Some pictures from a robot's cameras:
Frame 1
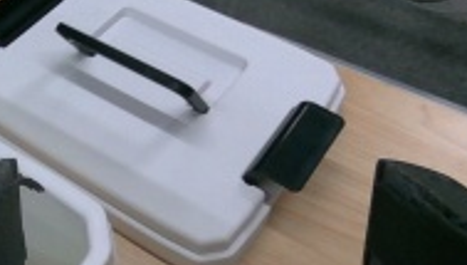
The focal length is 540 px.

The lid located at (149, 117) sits 13.3 inches from the camera.
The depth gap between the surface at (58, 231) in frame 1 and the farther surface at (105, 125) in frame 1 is 4.8 inches.
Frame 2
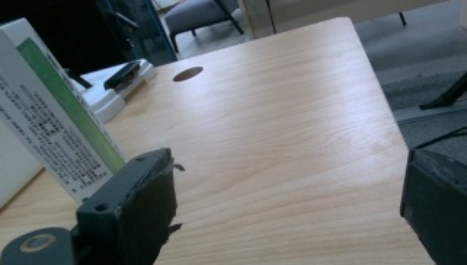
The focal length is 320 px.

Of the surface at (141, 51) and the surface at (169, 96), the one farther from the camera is the surface at (141, 51).
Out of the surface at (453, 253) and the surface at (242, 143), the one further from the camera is the surface at (242, 143).
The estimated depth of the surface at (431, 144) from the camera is 42.0 inches.
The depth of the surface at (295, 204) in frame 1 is 13.5 inches.
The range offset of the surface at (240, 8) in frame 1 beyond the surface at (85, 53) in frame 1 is 38.7 inches.
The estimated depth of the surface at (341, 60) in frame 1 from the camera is 49.7 inches.
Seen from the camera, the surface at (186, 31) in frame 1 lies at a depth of 15.4 inches.
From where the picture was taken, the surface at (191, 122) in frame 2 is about 13.5 inches away.
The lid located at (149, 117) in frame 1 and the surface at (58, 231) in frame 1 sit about 5.5 inches from each other.
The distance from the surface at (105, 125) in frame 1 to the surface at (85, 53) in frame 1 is 2.6 inches.
